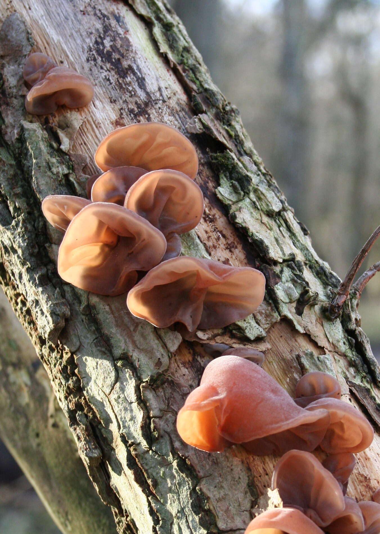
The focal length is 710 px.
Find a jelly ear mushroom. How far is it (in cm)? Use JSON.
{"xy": [242, 409], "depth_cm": 29.2}
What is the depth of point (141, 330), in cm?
34.0
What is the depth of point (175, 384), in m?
0.33
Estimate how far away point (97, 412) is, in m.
0.34
